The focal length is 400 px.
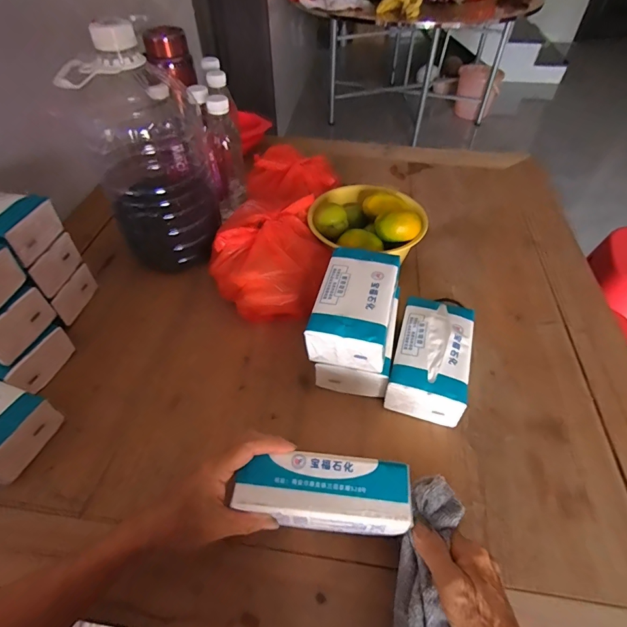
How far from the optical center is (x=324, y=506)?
34.7 cm

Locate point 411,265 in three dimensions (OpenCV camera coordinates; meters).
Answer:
(0.171, -0.084, 0.692)

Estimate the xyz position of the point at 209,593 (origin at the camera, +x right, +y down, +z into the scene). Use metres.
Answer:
(-0.098, 0.263, 0.371)

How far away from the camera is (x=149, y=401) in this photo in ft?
1.69

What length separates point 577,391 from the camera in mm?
510

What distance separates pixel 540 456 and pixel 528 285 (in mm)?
298

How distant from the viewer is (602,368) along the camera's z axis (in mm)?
534

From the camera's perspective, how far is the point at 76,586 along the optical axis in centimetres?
31.4

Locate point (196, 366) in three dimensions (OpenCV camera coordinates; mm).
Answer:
(-164, 74, 552)

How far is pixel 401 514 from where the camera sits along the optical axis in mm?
337

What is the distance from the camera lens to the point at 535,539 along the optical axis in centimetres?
40.6

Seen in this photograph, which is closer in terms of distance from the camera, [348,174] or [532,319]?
[532,319]

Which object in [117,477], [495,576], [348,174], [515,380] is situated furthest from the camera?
[348,174]

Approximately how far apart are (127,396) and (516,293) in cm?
60.0

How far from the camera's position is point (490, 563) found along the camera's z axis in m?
0.31

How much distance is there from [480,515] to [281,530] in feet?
0.69

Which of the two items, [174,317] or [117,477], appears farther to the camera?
[174,317]

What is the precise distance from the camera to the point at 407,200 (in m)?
0.63

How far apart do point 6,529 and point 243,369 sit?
11.83 inches

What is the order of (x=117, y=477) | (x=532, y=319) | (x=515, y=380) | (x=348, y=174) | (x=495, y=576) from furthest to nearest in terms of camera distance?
(x=348, y=174)
(x=532, y=319)
(x=515, y=380)
(x=117, y=477)
(x=495, y=576)

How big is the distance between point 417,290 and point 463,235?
0.20 m

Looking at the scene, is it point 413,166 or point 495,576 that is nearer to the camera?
point 495,576

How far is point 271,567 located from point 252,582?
0.83 inches
